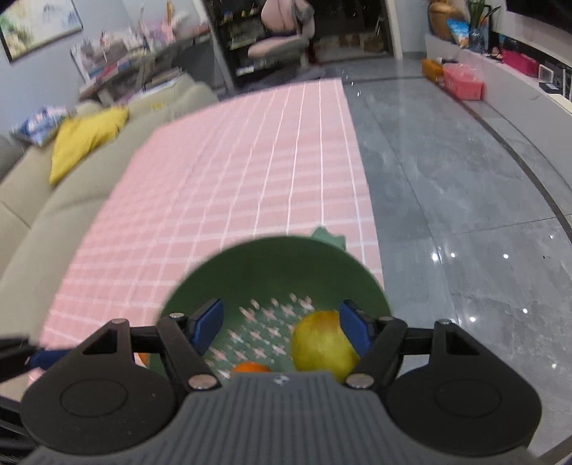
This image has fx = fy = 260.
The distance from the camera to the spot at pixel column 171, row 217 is 44.6 centimetres.
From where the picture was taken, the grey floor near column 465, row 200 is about 78.6 centimetres away.
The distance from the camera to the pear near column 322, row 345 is 18.4 centimetres.
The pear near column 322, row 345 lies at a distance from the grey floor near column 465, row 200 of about 89.0 centimetres.
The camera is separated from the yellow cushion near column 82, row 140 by 97.9 centimetres.
